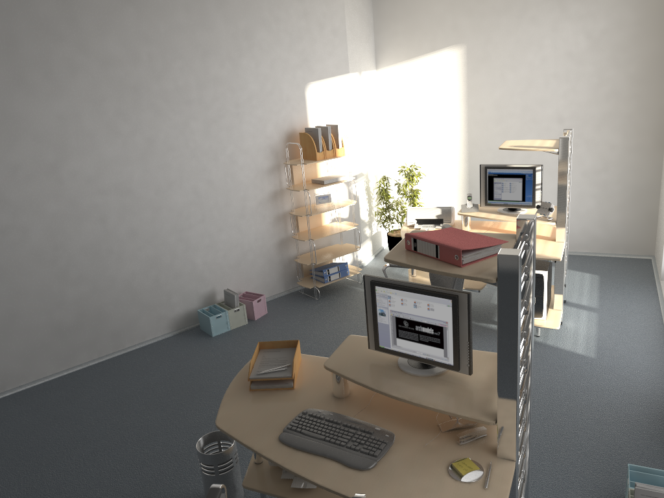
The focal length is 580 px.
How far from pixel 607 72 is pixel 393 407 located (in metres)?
4.69

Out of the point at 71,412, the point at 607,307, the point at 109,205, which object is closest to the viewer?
the point at 71,412

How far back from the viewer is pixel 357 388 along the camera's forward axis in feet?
9.16

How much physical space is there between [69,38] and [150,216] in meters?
1.51

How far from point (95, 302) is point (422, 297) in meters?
3.35

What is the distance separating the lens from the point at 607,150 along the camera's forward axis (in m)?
5.96

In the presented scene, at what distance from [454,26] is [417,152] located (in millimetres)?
1433

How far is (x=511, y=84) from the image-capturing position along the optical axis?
6.14m

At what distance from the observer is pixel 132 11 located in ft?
15.0

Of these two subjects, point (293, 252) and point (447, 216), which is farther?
point (293, 252)

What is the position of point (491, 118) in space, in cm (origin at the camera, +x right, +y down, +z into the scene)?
(175, -143, 634)

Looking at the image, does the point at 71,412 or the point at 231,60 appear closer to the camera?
the point at 71,412

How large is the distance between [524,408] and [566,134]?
2.92 meters

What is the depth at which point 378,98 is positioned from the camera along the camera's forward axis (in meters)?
6.80

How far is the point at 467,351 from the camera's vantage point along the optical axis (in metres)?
2.41

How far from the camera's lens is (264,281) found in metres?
5.85

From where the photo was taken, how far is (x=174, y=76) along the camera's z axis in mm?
4870

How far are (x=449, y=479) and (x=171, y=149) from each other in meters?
3.79

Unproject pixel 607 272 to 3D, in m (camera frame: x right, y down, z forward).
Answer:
(2.79, 0.24, 5.82)

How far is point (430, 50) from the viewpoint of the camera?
251 inches

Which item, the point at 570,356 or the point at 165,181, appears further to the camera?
the point at 165,181

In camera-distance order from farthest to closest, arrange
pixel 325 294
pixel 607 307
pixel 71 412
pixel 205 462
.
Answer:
pixel 325 294
pixel 607 307
pixel 71 412
pixel 205 462

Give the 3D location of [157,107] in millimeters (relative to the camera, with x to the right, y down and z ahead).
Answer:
(-1468, -1190, 4831)
